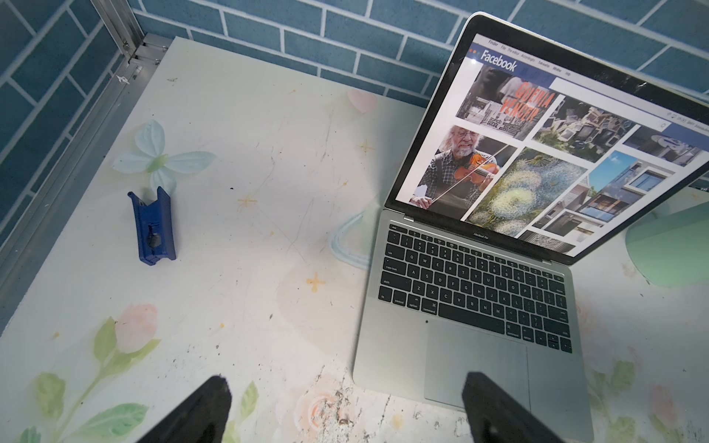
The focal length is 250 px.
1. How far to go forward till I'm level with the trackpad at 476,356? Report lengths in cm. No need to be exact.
roughly 15 centimeters
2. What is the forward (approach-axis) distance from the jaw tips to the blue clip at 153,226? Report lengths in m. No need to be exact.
roughly 0.19 meters
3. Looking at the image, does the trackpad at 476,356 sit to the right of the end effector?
yep
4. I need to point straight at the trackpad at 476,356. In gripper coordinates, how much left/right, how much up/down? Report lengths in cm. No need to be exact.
16 centimeters to the right, then 17 centimeters down
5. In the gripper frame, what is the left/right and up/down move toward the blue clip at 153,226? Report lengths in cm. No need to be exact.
22 centimeters to the left, then 3 centimeters down
